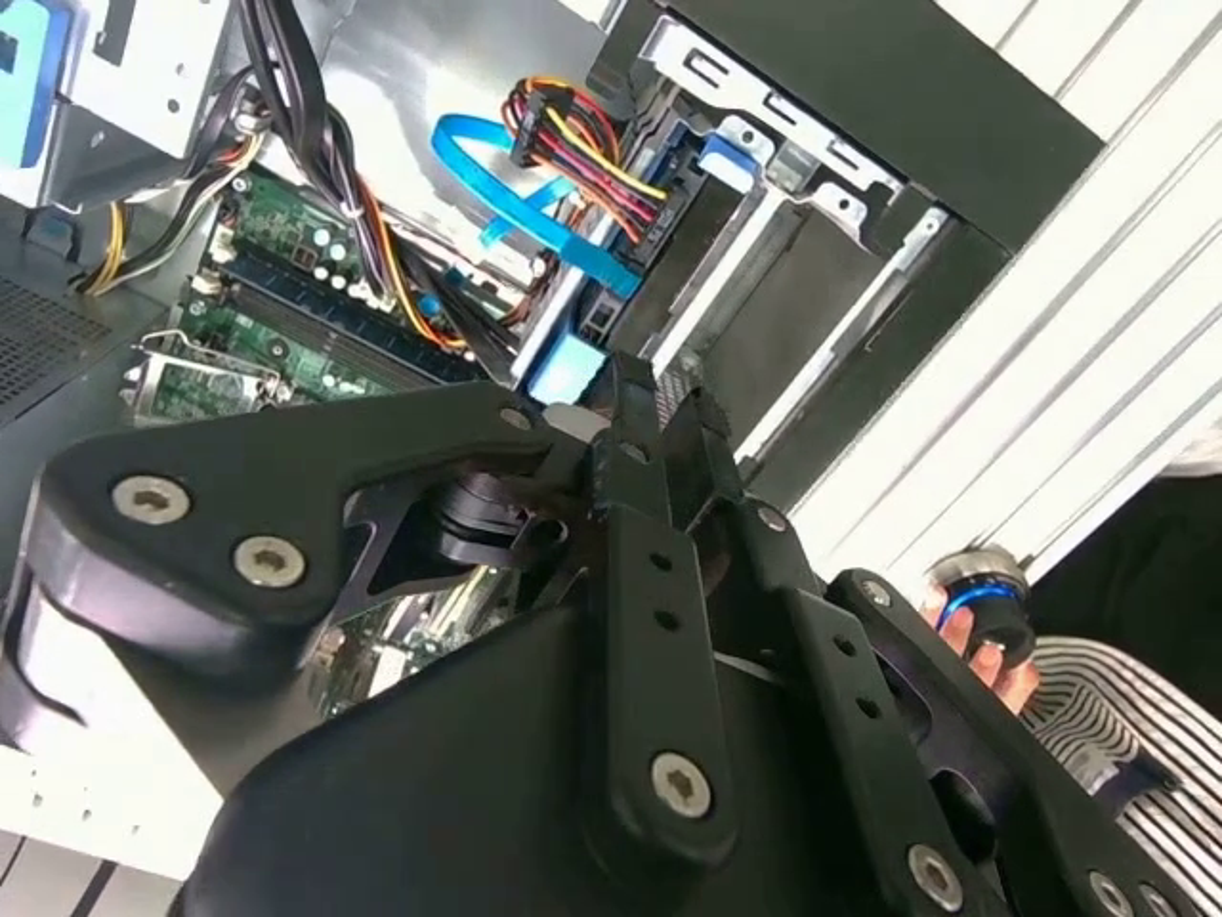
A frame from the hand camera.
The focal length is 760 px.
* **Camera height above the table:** 391mm.
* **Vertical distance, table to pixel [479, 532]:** 301mm.
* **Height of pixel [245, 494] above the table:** 327mm.
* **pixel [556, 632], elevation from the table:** 327mm.
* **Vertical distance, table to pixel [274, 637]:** 342mm.
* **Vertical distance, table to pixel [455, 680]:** 338mm.
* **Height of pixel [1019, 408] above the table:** 0mm.
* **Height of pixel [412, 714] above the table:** 344mm.
